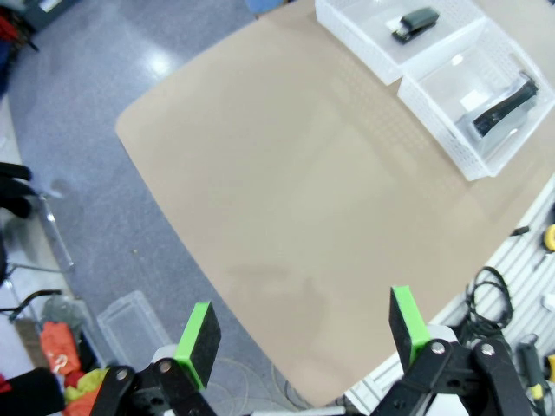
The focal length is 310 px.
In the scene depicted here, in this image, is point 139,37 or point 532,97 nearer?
point 532,97

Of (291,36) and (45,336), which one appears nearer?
(291,36)

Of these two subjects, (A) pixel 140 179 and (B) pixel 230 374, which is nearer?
(B) pixel 230 374

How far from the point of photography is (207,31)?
1.591 metres

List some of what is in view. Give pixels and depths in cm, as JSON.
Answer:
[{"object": "bare tabletop", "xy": [286, 191], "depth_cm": 47.2}]

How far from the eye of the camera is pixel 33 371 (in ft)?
2.939

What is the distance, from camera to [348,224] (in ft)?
1.510

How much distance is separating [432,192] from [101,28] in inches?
88.75

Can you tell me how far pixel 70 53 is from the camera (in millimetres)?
1632

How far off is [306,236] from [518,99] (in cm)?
41.7

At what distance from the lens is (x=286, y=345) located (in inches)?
17.16

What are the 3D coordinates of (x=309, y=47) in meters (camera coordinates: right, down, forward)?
(0.053, -0.299, 0.512)

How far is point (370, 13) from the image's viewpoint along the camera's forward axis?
20.50 inches

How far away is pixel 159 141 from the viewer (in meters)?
0.494

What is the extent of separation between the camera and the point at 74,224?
1440 mm

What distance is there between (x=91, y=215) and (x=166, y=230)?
45.8 centimetres

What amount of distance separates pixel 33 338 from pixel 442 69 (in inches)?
78.74

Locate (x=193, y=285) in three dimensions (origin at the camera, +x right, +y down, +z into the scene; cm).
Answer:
(-39.1, 33.1, 137.4)
